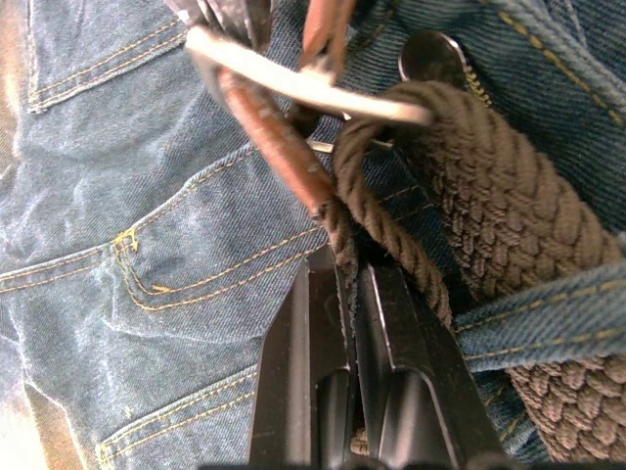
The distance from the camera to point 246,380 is 13.3 cm.
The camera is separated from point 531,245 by 6.5 cm.
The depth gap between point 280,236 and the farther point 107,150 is 4.5 cm.
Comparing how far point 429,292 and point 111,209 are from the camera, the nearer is point 429,292.
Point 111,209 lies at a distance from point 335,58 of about 13.6 cm.
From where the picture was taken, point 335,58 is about 6.6 cm away.
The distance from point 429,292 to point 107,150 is 15.3 cm.
